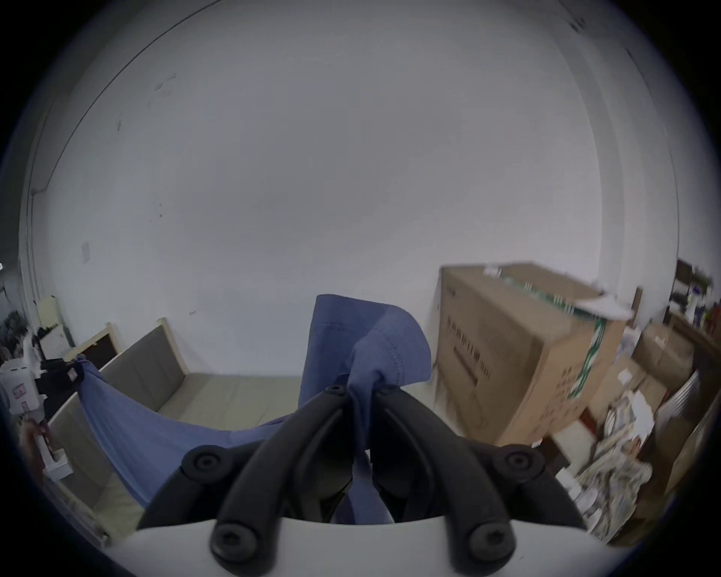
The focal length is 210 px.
what is distance of pixel x=498, y=141 to the camera
[centimetres] Return JSON.

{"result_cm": 69.9}

Say the depth of pixel x=364, y=100. [centimetres] Return JSON.

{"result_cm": 65.0}

Could you estimate how far pixel x=258, y=399 is from the camera (centimetres)? Return JSON.

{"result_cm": 85.2}

How far does the camera sit from pixel x=484, y=243 (centimetres)? Return JSON.

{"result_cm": 85.7}

